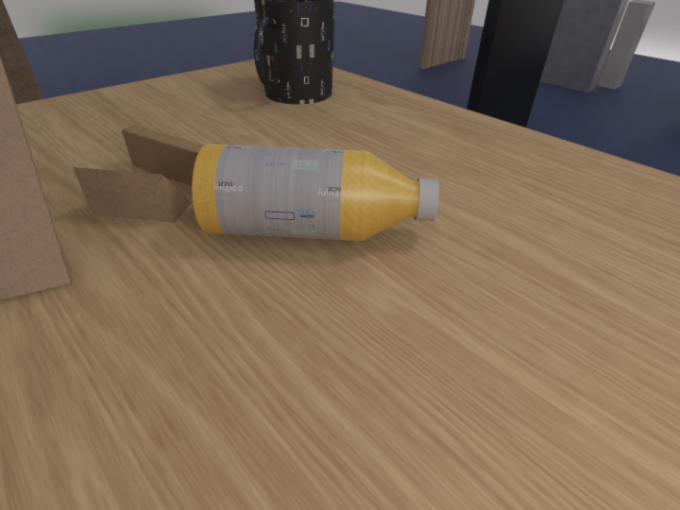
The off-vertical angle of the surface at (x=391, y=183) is 46 degrees.
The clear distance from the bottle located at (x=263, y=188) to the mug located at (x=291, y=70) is 22 centimeters.
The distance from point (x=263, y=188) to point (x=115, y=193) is 13 centimeters.
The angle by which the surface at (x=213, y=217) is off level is 84 degrees.
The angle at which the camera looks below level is 38 degrees.
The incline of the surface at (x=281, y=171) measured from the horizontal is 34 degrees.
